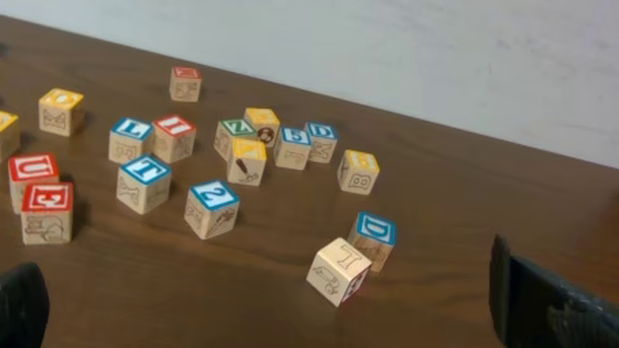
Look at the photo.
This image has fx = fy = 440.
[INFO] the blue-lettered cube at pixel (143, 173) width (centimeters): 3.9
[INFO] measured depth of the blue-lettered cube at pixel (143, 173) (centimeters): 33.8
